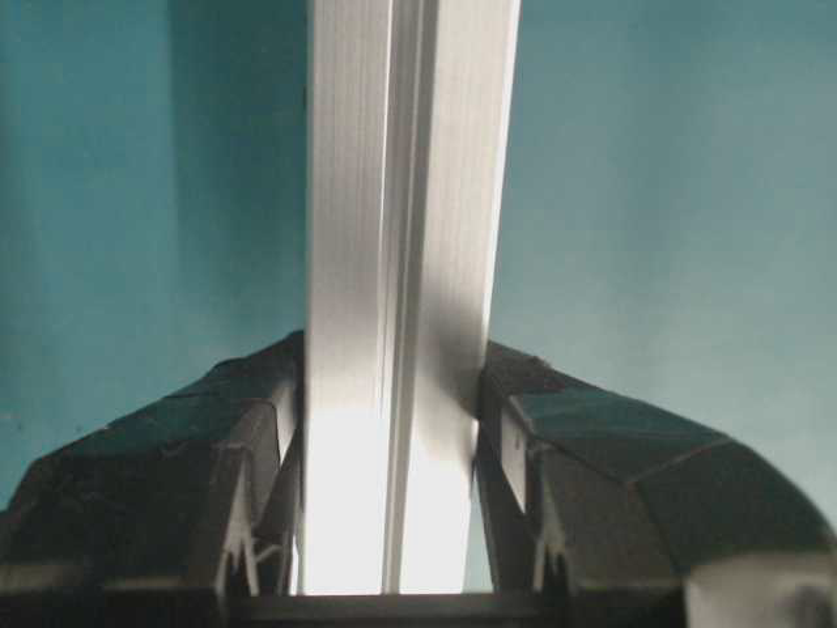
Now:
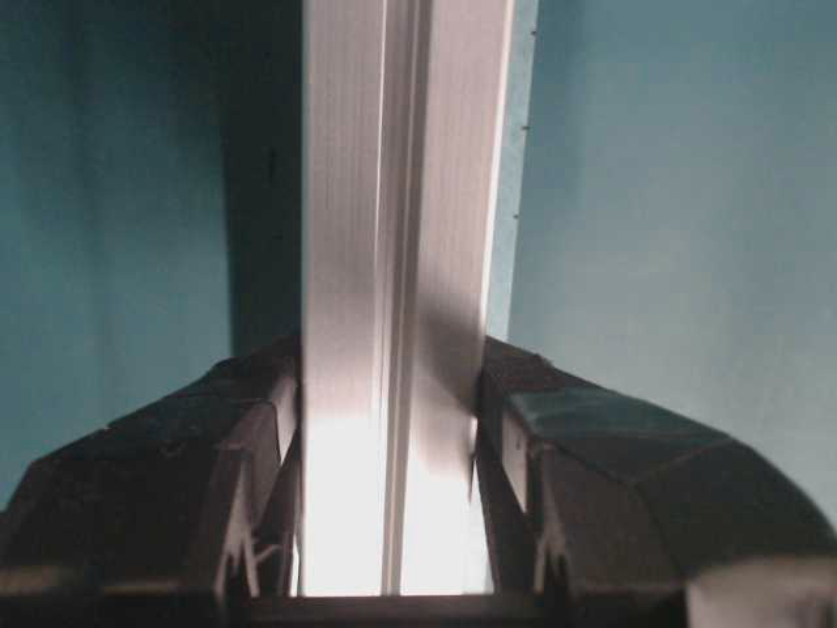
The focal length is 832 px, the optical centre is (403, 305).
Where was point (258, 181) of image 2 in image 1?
hidden
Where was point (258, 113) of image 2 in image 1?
hidden
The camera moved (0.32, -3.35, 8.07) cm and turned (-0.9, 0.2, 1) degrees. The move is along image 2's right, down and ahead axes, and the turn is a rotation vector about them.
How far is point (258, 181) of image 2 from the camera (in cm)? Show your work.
In image 1: hidden, so can't triangulate
Estimated depth: about 18.5 cm
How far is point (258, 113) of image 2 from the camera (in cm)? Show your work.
In image 1: hidden, so can't triangulate
Estimated depth: about 18.1 cm
